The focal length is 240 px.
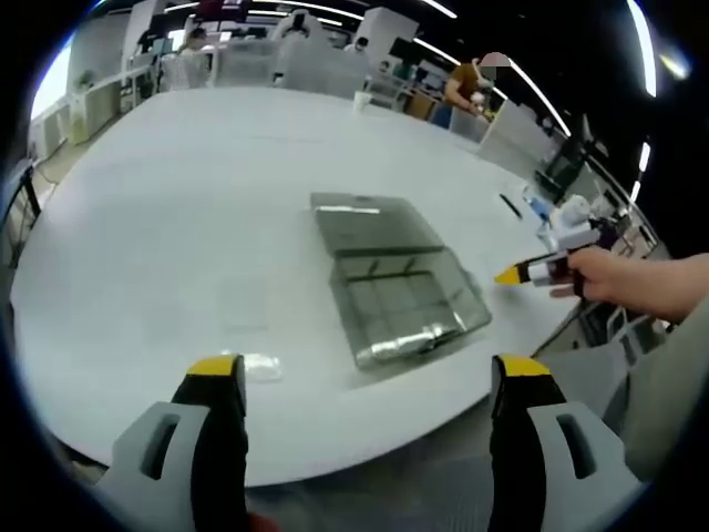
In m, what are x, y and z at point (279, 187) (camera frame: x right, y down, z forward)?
(-0.133, -0.109, 0.341)

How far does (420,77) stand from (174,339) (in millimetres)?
5017

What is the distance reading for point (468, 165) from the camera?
0.808 meters

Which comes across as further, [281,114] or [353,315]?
[281,114]

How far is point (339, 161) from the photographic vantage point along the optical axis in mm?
458

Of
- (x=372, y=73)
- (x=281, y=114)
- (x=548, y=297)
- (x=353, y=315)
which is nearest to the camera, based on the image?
(x=353, y=315)

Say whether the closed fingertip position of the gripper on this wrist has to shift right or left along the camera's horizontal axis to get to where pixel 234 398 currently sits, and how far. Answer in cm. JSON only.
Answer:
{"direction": "left", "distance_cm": 4.8}

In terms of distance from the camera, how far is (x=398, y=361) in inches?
8.87

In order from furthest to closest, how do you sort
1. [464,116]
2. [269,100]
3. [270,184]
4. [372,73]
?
[372,73], [464,116], [269,100], [270,184]

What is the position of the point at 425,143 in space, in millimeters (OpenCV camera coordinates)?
(230, -430, 793)

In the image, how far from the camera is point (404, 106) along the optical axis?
366.4cm

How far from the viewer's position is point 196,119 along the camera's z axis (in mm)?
430

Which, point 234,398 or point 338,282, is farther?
point 338,282

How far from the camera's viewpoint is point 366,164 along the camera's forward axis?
0.486 meters

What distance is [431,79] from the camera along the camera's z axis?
11.577 ft

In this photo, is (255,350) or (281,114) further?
(281,114)

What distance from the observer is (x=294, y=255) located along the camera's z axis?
0.268 m

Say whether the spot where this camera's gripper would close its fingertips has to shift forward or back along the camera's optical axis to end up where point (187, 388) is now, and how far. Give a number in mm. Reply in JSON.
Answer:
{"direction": "back", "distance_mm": 62}

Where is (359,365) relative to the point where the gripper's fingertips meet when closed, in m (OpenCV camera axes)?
(-0.002, 0.053, 0.086)

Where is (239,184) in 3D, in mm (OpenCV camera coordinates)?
(-194, -114, 317)

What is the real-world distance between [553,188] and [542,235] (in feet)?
4.912

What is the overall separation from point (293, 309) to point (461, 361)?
7.99 inches

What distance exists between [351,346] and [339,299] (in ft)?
0.167

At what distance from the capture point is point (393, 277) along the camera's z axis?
29.9 cm

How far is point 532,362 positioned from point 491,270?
334 mm

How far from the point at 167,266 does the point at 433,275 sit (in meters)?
0.342

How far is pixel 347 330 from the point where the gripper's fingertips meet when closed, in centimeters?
10.9
